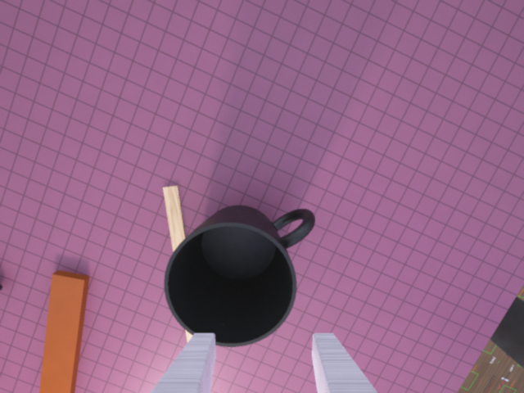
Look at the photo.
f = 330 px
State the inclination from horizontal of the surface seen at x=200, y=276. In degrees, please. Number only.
85

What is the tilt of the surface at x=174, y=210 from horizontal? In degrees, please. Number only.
0

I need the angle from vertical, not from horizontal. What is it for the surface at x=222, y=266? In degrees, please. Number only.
90

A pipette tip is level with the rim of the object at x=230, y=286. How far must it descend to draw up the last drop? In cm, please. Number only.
10

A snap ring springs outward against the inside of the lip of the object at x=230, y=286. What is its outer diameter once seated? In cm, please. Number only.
9

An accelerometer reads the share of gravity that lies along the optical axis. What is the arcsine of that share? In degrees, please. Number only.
80

